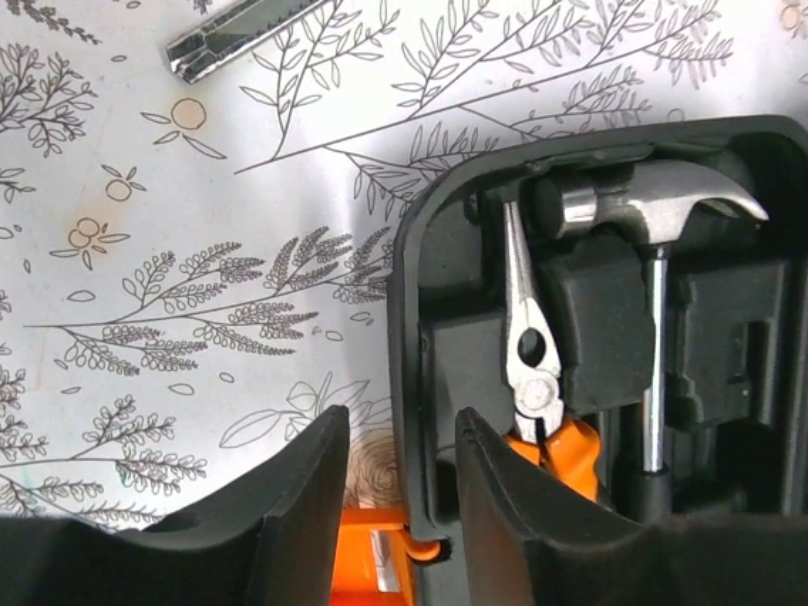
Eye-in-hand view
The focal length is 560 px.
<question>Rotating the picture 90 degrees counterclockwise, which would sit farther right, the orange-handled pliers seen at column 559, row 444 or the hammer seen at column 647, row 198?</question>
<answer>the orange-handled pliers</answer>
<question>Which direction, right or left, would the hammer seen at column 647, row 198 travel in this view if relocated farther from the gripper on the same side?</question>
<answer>right</answer>
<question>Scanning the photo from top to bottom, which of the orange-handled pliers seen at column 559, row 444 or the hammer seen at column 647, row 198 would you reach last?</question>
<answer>the orange-handled pliers</answer>
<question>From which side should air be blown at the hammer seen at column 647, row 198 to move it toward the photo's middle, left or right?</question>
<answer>right</answer>
